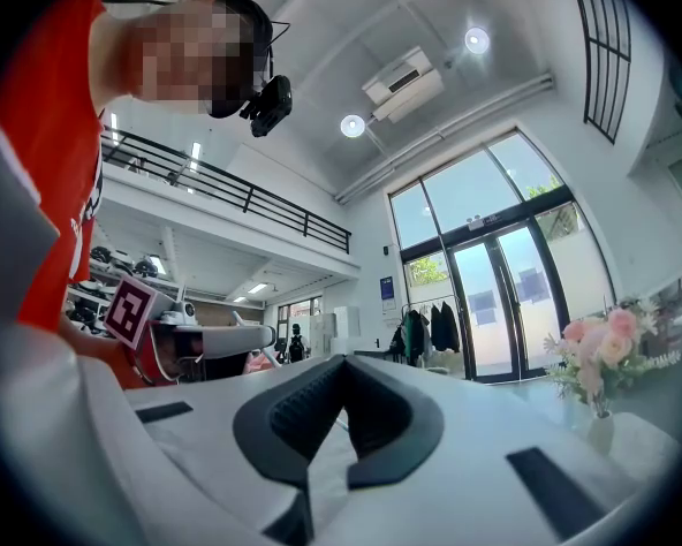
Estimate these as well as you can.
Is the surface at column 494, row 184 more than 6 m from where the picture was taken?
Answer:
no
Compare the depth of the surface at column 225, row 248 and the surface at column 378, row 275. Which is farther?
Answer:
the surface at column 378, row 275
I'm trying to tell which is farther from the camera, the surface at column 494, row 218 or the surface at column 241, row 160.
Answer:
the surface at column 241, row 160
Tell me the distance from the camera to the surface at column 232, row 188.
Answer:
~2.84 m
